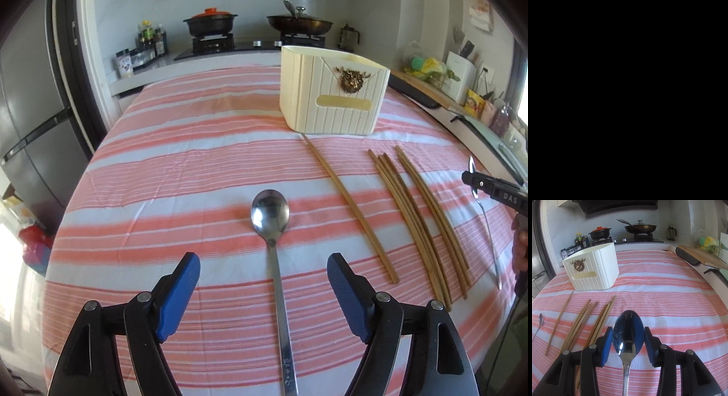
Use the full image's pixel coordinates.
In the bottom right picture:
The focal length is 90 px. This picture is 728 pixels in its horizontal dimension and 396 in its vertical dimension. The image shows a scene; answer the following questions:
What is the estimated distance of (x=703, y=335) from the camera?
0.131 meters

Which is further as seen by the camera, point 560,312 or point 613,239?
point 613,239

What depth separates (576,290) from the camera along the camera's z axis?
29.7cm

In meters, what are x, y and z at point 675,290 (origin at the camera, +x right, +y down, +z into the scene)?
(0.129, -0.022, 0.241)

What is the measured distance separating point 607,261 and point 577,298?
0.145 metres

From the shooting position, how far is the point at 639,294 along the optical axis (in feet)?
0.794

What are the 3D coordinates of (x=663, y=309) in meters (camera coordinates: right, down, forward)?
(0.074, 0.025, 0.196)

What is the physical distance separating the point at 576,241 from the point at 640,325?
4.280 feet

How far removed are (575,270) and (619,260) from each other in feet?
0.911

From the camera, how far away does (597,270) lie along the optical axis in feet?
0.765

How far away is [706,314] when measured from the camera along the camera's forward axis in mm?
166

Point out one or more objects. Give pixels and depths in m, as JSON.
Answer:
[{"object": "white ribbed holder", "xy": [593, 268], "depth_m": 0.229}]

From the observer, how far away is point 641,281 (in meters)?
0.289

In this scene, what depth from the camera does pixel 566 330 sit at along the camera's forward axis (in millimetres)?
173

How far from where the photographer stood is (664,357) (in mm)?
58

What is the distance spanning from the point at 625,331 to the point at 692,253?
0.455m

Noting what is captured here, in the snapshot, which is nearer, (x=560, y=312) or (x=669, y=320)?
(x=669, y=320)

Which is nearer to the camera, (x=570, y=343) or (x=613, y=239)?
(x=570, y=343)
